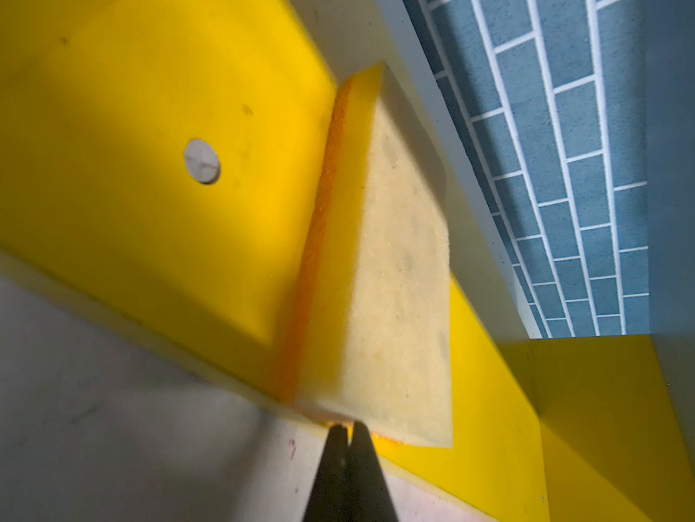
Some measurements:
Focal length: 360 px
the pale yellow sponge observed depth:
0.09m.
the pale yellow sponge longest dimension:
0.11m.
